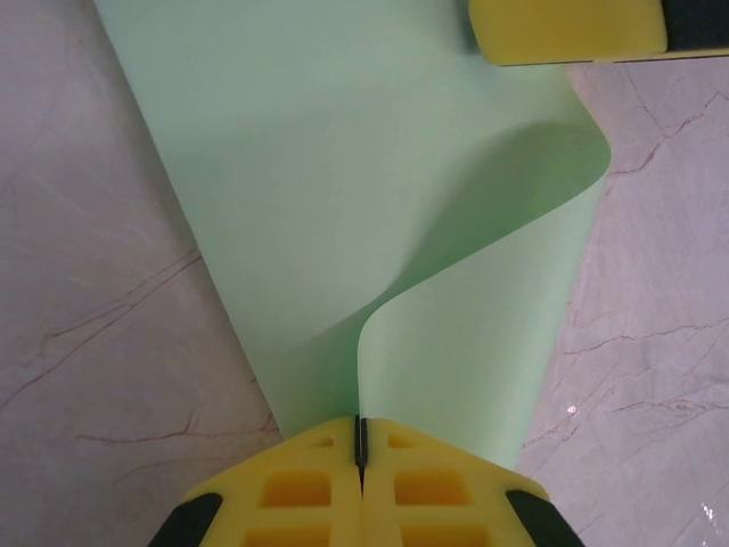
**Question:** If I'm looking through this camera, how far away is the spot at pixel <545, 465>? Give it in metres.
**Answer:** 0.128 metres

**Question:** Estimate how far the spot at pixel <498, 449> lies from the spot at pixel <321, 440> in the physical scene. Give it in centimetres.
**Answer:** 5.8 centimetres

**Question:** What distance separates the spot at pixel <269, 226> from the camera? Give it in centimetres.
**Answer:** 8.3 centimetres

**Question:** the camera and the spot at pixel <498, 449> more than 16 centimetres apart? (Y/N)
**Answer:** N

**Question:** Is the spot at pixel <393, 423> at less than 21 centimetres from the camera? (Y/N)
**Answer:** Y

